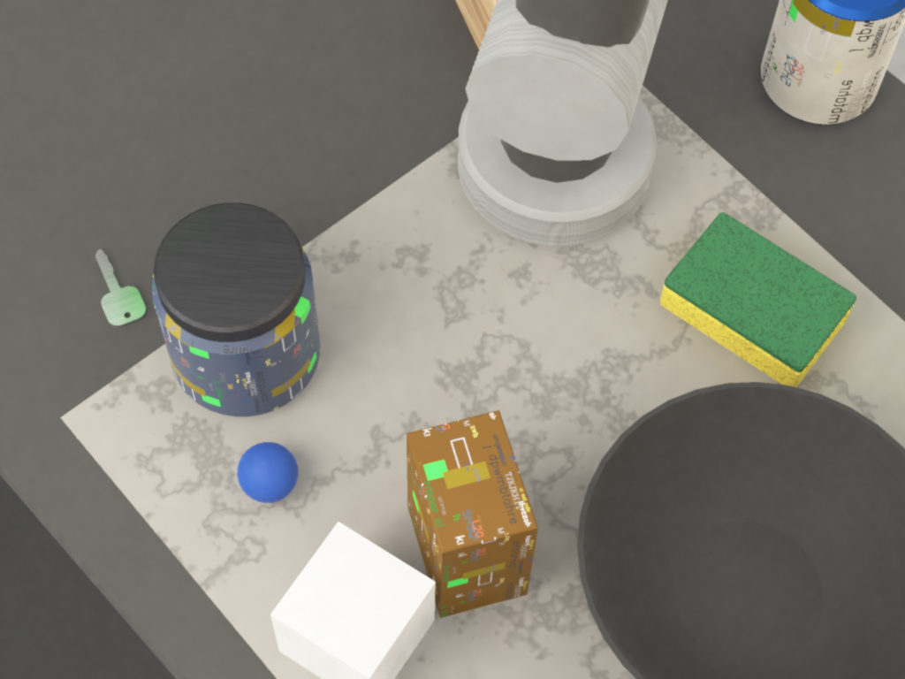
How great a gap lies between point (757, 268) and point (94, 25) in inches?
17.63

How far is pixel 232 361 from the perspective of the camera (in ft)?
2.92

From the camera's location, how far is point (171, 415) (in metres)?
0.96

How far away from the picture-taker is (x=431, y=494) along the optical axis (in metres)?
0.83

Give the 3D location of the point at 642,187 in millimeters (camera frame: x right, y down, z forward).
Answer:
(112, -89, 1004)

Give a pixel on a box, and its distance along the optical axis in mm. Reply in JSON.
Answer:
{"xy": [470, 513], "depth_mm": 827}

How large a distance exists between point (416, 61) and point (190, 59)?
0.14m

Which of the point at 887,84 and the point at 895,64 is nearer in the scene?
the point at 887,84

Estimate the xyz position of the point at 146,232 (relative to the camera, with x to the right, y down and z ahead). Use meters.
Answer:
(-0.183, -0.064, 1.014)

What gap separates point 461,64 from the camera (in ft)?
3.53

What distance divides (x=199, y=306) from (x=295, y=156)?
0.20 metres

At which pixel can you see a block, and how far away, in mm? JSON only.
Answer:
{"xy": [353, 611], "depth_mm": 844}

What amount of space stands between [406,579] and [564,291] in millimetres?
227

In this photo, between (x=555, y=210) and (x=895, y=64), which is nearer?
(x=555, y=210)

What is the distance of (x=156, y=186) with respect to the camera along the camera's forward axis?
1.03 metres

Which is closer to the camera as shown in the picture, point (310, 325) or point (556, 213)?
point (310, 325)

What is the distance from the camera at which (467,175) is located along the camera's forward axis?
3.295ft

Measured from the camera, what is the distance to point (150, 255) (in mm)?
1006

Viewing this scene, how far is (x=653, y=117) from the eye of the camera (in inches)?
41.65
